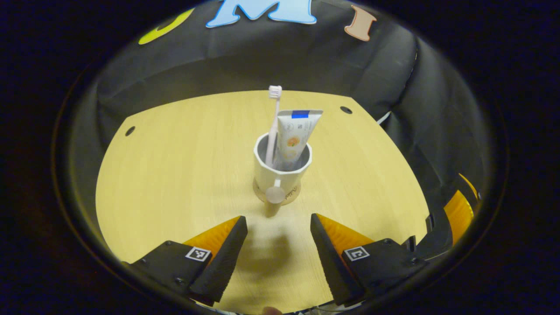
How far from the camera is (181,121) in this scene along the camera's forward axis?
0.36m

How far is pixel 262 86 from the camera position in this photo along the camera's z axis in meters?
0.49

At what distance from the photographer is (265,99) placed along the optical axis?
478 millimetres

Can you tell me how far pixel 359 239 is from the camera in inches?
3.35

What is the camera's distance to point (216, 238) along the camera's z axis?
0.306ft

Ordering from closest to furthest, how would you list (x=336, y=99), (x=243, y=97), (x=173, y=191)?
(x=173, y=191) → (x=243, y=97) → (x=336, y=99)

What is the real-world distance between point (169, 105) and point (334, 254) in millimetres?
723

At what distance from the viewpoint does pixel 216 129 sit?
359mm

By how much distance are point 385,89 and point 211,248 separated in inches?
37.91

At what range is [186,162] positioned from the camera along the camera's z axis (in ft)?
0.93

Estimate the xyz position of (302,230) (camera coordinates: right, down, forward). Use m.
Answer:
(0.045, 0.152, 0.240)

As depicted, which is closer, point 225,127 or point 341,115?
point 225,127

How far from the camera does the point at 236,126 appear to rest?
14.81 inches

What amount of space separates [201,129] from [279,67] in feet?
1.25

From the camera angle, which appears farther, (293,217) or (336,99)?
(336,99)

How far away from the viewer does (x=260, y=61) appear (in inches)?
15.13

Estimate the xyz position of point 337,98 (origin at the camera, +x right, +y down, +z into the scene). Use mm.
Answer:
(281, -348, 581)

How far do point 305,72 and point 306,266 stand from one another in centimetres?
68.8

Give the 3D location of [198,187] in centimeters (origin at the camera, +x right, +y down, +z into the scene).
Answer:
(-17.2, 6.4, 25.6)

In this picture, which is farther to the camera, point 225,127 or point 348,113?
point 348,113

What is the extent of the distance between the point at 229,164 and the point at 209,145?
9.1 centimetres

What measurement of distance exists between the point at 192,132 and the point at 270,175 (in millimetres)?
318

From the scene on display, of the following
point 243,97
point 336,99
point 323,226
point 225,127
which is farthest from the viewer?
point 336,99
